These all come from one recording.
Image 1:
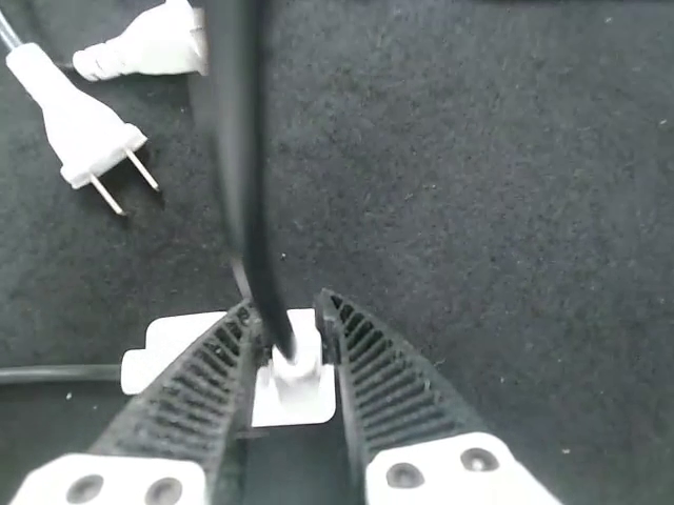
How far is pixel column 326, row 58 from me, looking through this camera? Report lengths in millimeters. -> 152
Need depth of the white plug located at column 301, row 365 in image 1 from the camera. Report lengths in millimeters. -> 116
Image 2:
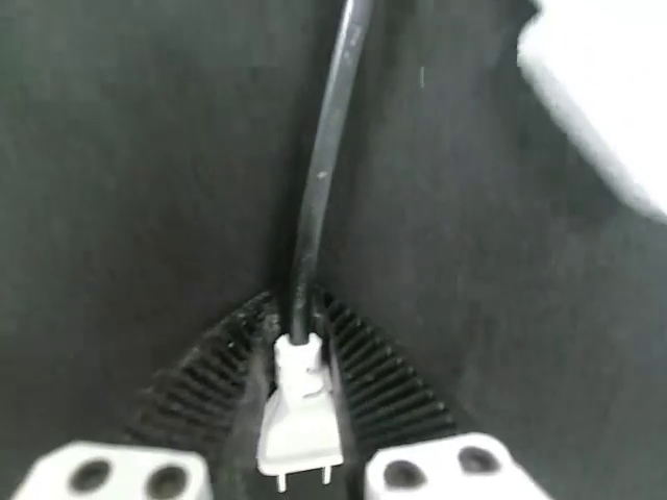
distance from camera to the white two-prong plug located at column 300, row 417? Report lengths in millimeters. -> 119
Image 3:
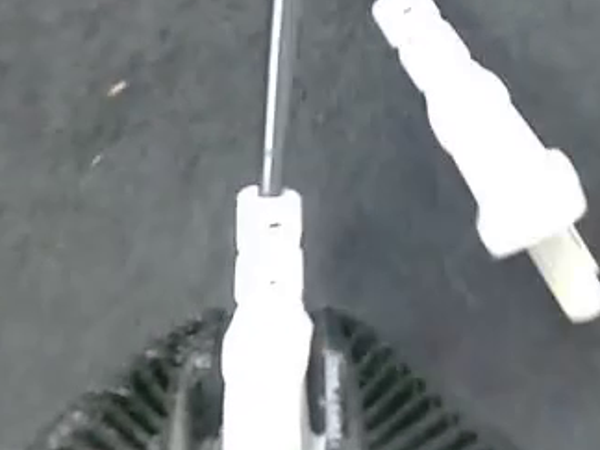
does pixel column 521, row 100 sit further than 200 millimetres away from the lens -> no
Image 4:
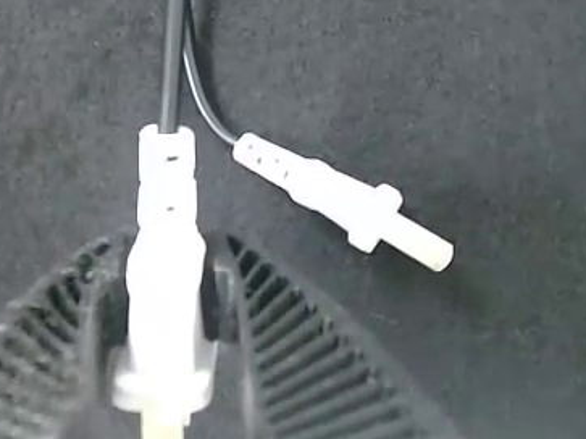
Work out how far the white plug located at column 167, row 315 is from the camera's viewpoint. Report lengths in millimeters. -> 117
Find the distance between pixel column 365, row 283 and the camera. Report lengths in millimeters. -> 171
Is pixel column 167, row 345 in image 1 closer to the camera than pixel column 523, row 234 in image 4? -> yes
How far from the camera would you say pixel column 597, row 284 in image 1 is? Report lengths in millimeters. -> 149
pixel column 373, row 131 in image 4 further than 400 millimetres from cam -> no
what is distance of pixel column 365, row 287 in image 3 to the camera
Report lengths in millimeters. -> 142
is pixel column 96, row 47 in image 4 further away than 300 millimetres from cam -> no
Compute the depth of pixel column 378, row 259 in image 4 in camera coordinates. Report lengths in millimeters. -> 172
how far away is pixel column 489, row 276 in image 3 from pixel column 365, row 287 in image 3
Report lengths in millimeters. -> 21
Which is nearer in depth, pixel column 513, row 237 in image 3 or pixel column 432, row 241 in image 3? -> pixel column 513, row 237 in image 3
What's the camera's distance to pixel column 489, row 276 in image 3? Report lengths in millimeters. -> 140
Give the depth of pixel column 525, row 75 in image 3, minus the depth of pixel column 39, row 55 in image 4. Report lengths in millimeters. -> -50
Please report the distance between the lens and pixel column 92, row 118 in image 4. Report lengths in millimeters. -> 174
